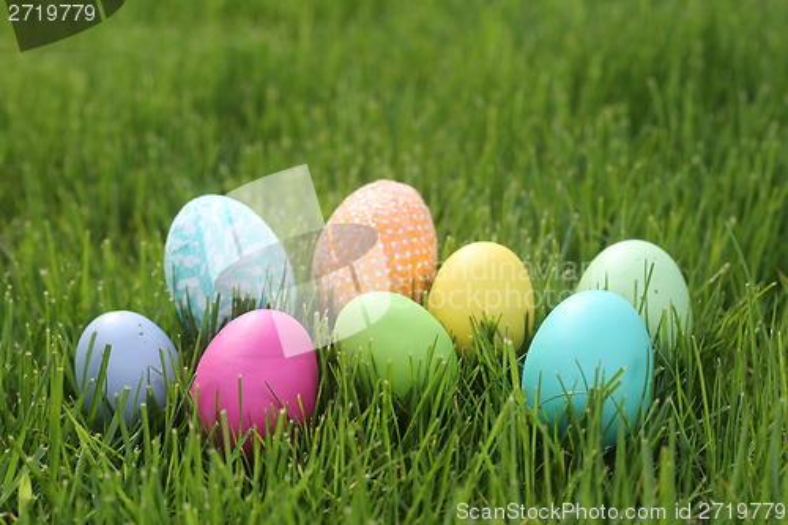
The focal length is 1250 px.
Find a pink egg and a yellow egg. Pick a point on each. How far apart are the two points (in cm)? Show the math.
Pink egg: pixel (257, 374), depth ≈ 44.0 cm
Yellow egg: pixel (483, 295), depth ≈ 47.6 cm
Difference across the image ≈ 8.6 cm
Depth difference = 47.6 - 44.0 = 3.6 cm
Total distance = √(difference across the image² + depth difference²) = √(8.6² + 3.6²) = 9.3 cm
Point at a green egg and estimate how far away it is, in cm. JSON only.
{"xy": [394, 339], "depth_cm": 45.1}
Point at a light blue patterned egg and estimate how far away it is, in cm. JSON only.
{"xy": [224, 260], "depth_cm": 49.6}
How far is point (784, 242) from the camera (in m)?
0.584
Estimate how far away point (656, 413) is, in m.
0.452
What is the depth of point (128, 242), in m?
0.647
